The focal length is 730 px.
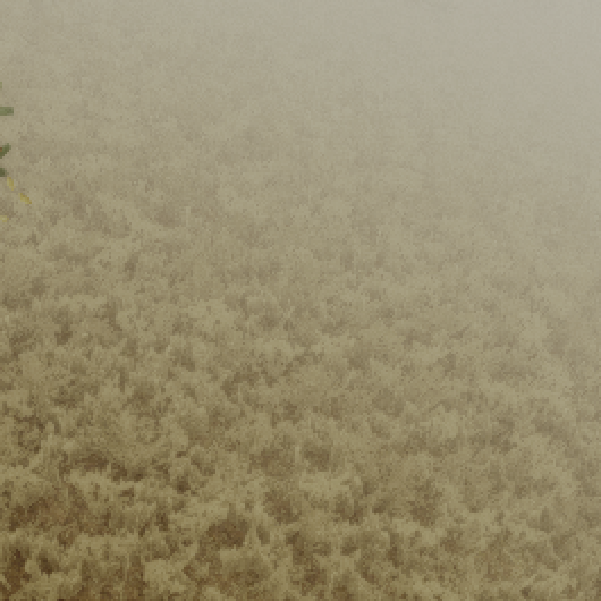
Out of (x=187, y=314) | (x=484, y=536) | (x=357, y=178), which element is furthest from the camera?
(x=357, y=178)

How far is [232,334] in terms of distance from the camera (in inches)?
329

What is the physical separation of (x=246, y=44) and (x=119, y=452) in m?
11.8

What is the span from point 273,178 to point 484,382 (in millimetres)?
5970

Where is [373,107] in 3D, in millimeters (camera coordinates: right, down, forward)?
(1612, -4211, 16026)

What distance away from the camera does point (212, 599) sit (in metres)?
6.26

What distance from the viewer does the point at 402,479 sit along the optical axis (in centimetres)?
730

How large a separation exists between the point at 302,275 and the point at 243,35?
368 inches

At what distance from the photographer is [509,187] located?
14590 millimetres

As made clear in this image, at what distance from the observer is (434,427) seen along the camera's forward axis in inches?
332

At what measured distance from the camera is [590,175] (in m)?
16.4

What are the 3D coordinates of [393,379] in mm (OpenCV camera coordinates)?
(1149, 979, 8834)

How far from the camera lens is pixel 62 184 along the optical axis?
10146 mm

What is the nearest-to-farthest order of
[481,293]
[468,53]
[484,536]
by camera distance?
1. [484,536]
2. [481,293]
3. [468,53]

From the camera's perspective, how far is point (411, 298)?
1047cm

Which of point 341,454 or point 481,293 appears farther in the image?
point 481,293

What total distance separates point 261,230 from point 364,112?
19.8 feet

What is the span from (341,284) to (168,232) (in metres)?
2.55

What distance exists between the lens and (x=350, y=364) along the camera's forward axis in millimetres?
9447

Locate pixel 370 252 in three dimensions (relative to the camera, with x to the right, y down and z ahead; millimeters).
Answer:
(1084, -715, 11051)

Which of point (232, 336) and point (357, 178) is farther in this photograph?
point (357, 178)

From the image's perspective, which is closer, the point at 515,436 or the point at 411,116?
the point at 515,436

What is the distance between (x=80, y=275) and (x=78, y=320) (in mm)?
672
